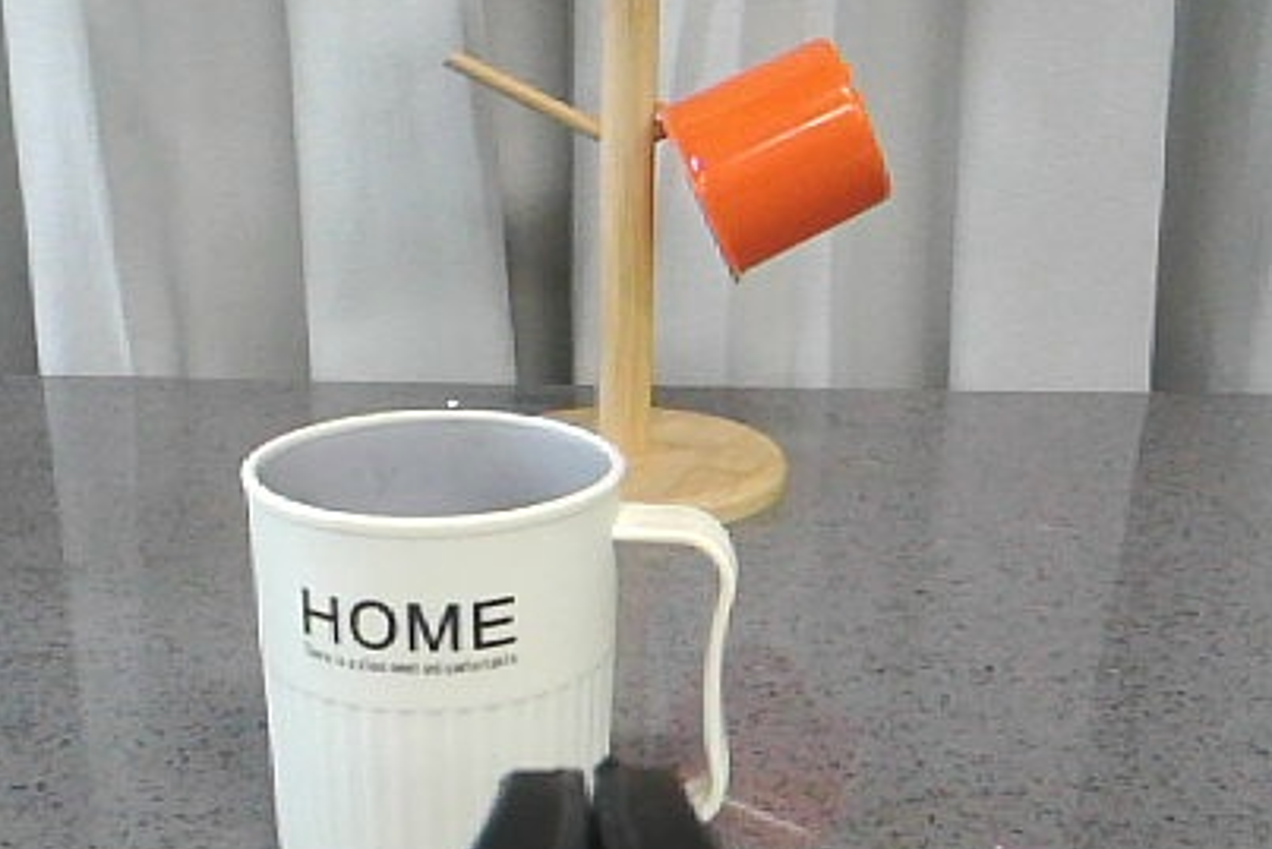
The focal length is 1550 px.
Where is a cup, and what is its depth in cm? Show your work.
Position in the image: (778, 146)
Endpoints: (696, 192), (866, 110)
Size in pixels = sqrt((866 - 696)^2 + (192 - 110)^2) = 189 px
Physical size: about 6.8 cm
Distance = focal length * physical size / size in pixels = 1550 * 6.8 / 189 = 55.8 cm
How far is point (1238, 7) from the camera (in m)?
0.69
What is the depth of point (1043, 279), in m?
0.73
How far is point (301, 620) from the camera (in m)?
0.32
